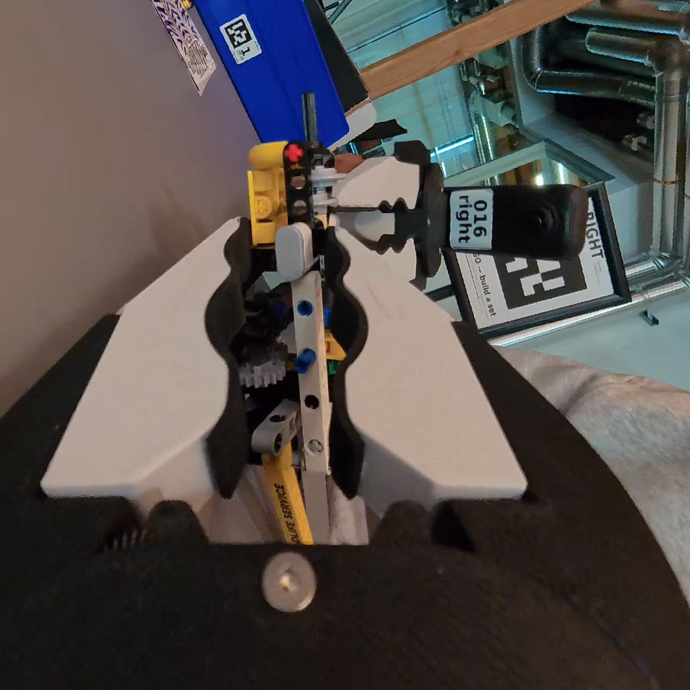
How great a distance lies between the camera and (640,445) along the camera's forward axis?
0.392 metres

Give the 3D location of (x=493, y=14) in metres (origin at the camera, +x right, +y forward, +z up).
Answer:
(0.859, 2.476, 1.949)

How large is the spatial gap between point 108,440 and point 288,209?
85 millimetres

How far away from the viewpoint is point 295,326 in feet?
0.458

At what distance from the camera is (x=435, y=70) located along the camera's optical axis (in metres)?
2.632

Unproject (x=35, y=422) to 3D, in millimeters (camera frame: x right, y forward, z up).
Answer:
(-50, 70, -12)

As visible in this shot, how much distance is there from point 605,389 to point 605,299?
608 millimetres

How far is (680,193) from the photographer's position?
2820 mm

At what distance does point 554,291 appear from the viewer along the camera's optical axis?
0.946 m

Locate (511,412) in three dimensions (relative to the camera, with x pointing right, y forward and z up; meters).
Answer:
(0.026, 0.081, -0.010)

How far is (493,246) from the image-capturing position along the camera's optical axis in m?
0.297

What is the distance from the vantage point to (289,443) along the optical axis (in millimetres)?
154

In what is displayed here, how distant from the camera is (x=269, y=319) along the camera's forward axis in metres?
0.147

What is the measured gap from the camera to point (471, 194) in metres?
0.299
